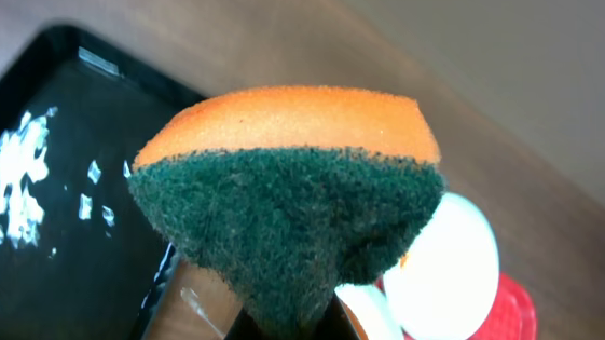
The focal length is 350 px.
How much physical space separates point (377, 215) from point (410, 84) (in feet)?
1.629

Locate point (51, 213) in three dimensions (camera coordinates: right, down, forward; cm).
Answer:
(-21.2, 3.6, 28.8)

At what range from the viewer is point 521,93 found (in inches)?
20.64

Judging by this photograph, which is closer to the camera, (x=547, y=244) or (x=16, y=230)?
(x=16, y=230)

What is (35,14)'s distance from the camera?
0.317 metres

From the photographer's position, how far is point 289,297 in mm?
65

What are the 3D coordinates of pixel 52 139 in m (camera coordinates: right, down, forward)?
(-0.219, -0.026, 0.299)

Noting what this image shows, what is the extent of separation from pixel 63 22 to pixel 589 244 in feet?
2.833

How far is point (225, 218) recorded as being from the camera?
0.220 ft

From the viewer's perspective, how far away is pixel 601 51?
0.425 meters

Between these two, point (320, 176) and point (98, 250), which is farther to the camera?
point (98, 250)

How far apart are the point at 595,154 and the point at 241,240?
0.716 metres

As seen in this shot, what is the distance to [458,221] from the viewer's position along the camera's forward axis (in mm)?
463

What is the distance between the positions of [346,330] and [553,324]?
658mm

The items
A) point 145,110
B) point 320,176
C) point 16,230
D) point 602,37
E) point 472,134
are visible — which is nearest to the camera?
point 320,176

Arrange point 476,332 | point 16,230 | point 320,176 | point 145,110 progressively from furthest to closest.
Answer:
point 476,332
point 145,110
point 16,230
point 320,176

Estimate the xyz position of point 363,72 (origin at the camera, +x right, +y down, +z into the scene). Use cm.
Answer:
(8.5, -13.4, 48.5)

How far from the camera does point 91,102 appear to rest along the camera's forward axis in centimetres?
31.9

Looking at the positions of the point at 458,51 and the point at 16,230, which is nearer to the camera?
the point at 16,230

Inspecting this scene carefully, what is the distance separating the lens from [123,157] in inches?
12.67

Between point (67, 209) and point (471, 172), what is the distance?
52.4cm

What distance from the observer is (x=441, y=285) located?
0.454 m

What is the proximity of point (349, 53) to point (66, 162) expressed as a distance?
1.185ft
